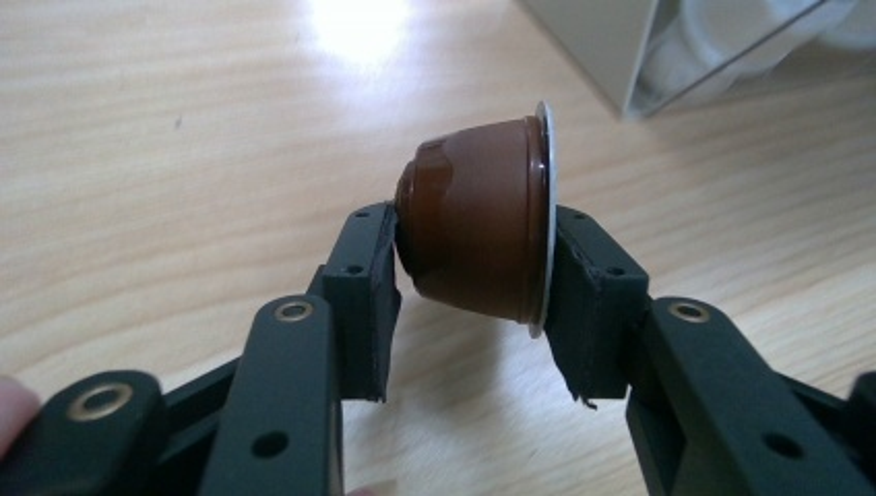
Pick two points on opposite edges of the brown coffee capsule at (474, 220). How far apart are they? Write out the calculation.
True size ≈ 3.4 cm
Endpoints: (399, 220), (554, 220)
Size in the image = 554 − 399 = 155 px
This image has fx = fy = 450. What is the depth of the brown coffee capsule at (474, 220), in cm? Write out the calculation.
Depth = focal length × true size / size in the image = 450 × 3.4 / 155 = 9.9 cm
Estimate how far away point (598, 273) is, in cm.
7.7
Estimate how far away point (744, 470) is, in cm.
4.6
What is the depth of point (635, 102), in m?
0.20
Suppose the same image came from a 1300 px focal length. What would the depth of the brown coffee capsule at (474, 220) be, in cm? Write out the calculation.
Depth = focal length × true size / size in the image = 1300 × 3.4 / 155 = 28.5 cm
